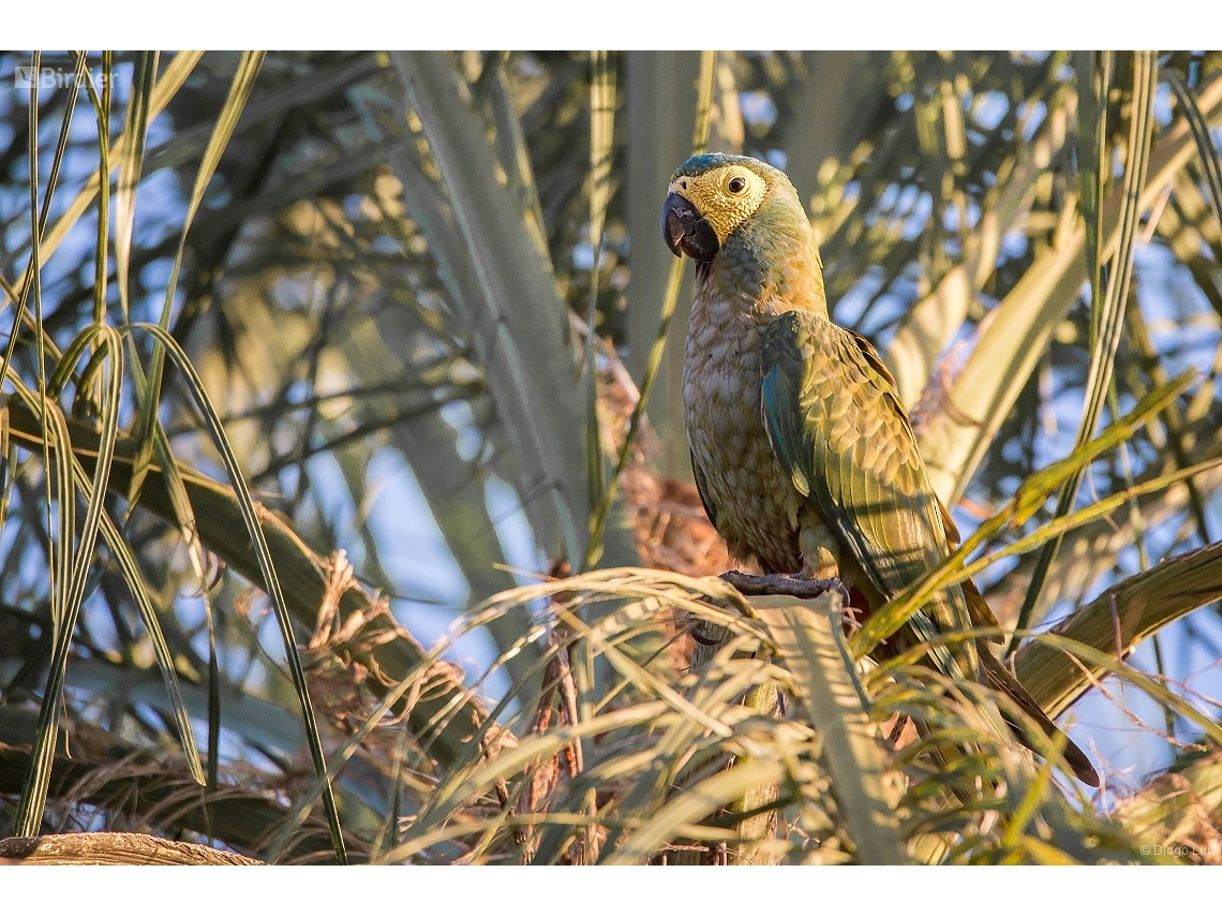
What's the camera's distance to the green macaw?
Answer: 96.8 centimetres
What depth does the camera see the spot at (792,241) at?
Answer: 103.4 centimetres
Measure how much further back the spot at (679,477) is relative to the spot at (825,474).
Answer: 20.0 centimetres
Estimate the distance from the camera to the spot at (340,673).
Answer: 102.4 centimetres
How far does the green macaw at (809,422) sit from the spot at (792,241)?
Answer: 12.7 centimetres
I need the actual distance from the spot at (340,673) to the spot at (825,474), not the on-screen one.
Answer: 30.6 centimetres
